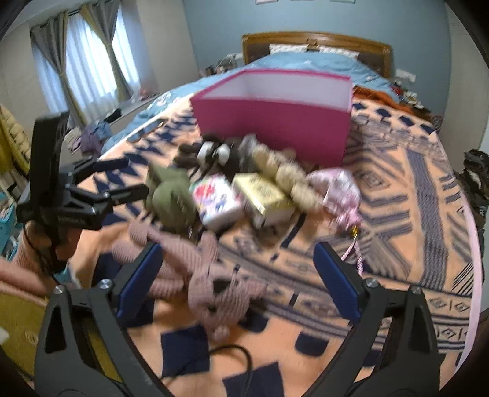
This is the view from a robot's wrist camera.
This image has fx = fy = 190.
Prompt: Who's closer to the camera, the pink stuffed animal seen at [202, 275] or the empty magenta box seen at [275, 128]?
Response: The pink stuffed animal

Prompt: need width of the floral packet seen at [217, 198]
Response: 5.5cm

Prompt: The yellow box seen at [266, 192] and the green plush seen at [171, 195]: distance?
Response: 11.4cm

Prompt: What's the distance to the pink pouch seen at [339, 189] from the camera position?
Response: 20.8cm

